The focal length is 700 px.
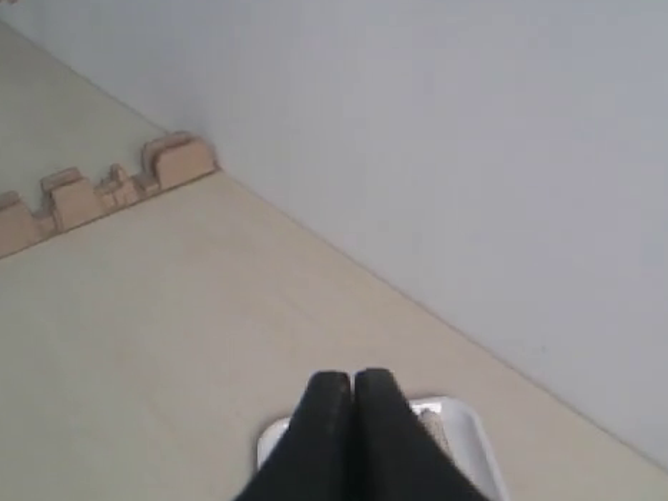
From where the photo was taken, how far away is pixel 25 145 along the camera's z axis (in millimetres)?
1117

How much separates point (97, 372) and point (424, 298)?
0.34 m

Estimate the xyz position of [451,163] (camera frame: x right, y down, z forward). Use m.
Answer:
(0.105, -0.078, 0.630)

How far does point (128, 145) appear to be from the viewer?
3.610 ft

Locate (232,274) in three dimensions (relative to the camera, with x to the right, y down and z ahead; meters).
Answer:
(-0.118, 0.027, 0.818)

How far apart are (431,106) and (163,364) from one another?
1.190 feet

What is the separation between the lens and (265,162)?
0.90 metres

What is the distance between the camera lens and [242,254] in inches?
33.47

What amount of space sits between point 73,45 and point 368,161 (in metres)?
0.82

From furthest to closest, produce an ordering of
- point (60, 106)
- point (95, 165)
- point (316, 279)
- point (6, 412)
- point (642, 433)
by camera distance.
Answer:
point (60, 106), point (95, 165), point (316, 279), point (6, 412), point (642, 433)

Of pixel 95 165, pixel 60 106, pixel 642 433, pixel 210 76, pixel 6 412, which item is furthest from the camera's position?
pixel 60 106

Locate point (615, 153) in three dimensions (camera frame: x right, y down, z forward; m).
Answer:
(0.196, -0.067, 0.489)

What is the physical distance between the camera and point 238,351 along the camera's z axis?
71.9 centimetres

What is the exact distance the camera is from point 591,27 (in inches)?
18.10

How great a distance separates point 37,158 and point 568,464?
34.28 inches

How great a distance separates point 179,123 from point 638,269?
29.33 inches

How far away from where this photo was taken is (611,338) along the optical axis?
570mm

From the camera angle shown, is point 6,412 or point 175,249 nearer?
point 6,412

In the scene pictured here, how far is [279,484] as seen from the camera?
8.3 cm

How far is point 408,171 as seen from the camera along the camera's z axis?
2.243 feet

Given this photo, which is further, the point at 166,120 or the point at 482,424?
the point at 166,120

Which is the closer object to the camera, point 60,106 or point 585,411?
point 585,411

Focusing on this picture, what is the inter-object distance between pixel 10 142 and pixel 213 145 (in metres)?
0.37
